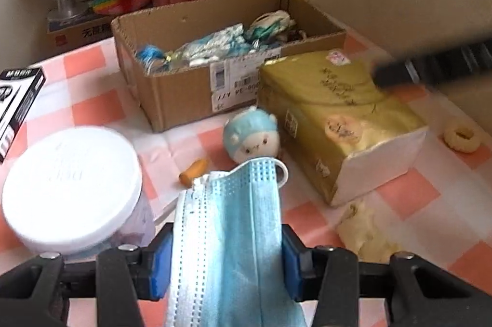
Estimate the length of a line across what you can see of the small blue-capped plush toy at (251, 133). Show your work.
Physical size ~ 4.6 cm
Edges: (222, 139), (278, 129)
Apparent size = sqrt((278 - 222)**2 + (139 - 129)**2) = 57 px
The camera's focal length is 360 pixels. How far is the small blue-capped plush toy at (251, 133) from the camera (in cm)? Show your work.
Depth = focal length * physical size / apparent size = 360 * 4.6 / 57 = 29.1 cm
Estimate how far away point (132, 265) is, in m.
0.101
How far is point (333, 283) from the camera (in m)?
0.080
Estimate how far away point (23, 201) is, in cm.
20.2
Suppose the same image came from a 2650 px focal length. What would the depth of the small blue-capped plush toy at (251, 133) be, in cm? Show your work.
Depth = focal length * physical size / apparent size = 2650 * 4.6 / 57 = 213.9 cm
